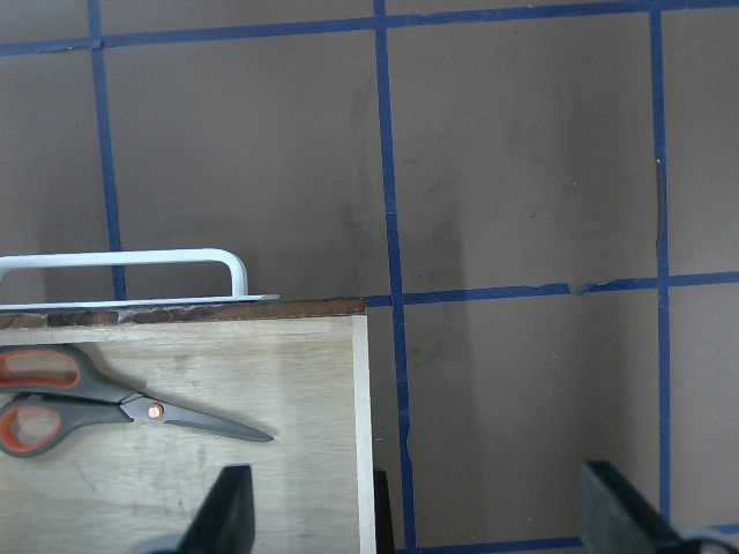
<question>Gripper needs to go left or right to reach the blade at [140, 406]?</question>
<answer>left</answer>
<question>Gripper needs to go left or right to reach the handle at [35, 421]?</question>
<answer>left</answer>
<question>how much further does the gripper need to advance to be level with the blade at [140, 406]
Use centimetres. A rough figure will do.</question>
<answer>~20 cm</answer>
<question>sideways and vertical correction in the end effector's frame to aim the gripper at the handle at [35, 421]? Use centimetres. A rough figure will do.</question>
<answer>24 cm left, 6 cm down</answer>
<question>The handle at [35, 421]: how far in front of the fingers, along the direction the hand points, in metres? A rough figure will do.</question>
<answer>~0.20 m</answer>
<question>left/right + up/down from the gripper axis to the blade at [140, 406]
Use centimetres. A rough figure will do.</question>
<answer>17 cm left, 5 cm down</answer>
